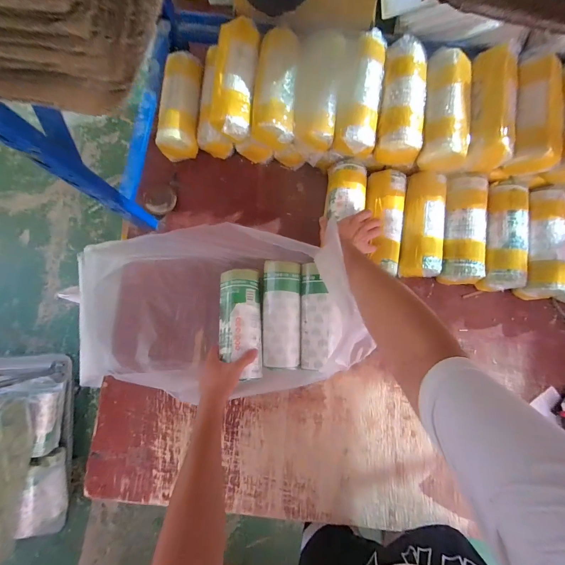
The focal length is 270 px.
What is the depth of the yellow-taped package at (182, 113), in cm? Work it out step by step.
Endpoints: (182, 51), (175, 162)
Actual size: about 28.2 cm
Apparent size = sqrt((182 - 175)^2 + (162 - 51)^2) = 111 px
Distance = focal length * actual size / apparent size = 270 * 28.2 / 111 = 68.6 cm
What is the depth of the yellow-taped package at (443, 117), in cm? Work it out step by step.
Endpoints: (455, 47), (441, 172)
Actual size: about 27.8 cm
Apparent size = sqrt((455 - 441)^2 + (172 - 47)^2) = 126 px
Distance = focal length * actual size / apparent size = 270 * 27.8 / 126 = 59.6 cm
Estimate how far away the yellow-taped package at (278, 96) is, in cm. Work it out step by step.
Endpoints: (280, 27), (272, 150)
Actual size: about 28.7 cm
Apparent size = sqrt((280 - 272)^2 + (150 - 27)^2) = 123 px
Distance = focal length * actual size / apparent size = 270 * 28.7 / 123 = 63.0 cm
